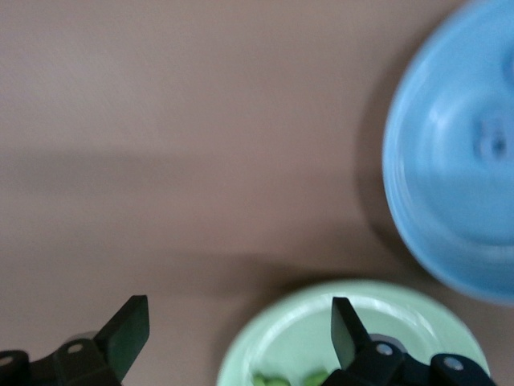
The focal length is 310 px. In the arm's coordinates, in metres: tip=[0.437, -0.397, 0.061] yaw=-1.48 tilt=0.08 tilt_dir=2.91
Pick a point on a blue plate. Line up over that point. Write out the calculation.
Blue plate: at (448, 160)
Spot straight below the gripper: (248, 264)
Error right in the picture ≈ 0.137 m
Error up in the picture ≈ 0.076 m
Picture right, in the arm's axes = (cos(yaw), sin(yaw)) = (cos(-1.48), sin(-1.48)) = (0.091, -0.996)
Picture up, in the arm's axes = (-sin(yaw), cos(yaw)) = (0.996, 0.091)
Move = error right * picture right + error up * picture up = 0.137 * (0.091, -0.996) + 0.076 * (0.996, 0.091) = (0.088, -0.130) m
New position = tip + move = (0.437, -0.397) + (0.088, -0.130) = (0.525, -0.527) m
Distance to move = sqrt(0.088^2 + (-0.130)^2) = 0.157 m
Lined up already (within 0.02 m)? 0.157 >= 0.02, so no
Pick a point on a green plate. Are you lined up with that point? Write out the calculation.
Green plate: at (286, 342)
Spot straight below the gripper: (248, 264)
Error right in the picture ≈ 0.029 m
Error up in the picture ≈ -0.062 m
Picture right, in the arm's axes = (cos(yaw), sin(yaw)) = (cos(-1.48), sin(-1.48)) = (0.091, -0.996)
Picture up, in the arm's axes = (-sin(yaw), cos(yaw)) = (0.996, 0.091)
Move = error right * picture right + error up * picture up = 0.029 * (0.091, -0.996) + (-0.062) * (0.996, 0.091) = (-0.059, -0.035) m
New position = tip + move = (0.437, -0.397) + (-0.059, -0.035) = (0.378, -0.432) m
Distance to move = sqrt((-0.059)^2 + (-0.035)^2) = 0.069 m
Lined up (within 0.02 m)? 0.069 >= 0.02, so no
